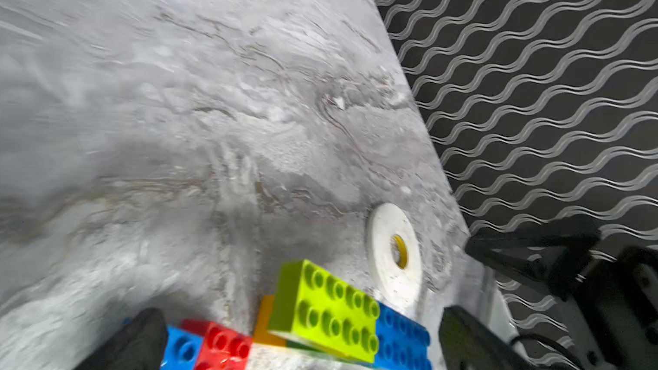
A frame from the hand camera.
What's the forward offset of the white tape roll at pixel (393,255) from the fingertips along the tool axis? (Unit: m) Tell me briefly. Still 0.227 metres.
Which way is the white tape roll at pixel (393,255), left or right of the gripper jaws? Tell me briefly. Going by the photo, right.
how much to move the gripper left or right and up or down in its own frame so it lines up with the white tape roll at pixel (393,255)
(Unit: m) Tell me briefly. You'd move 0.116 metres to the right and 0.188 metres down.
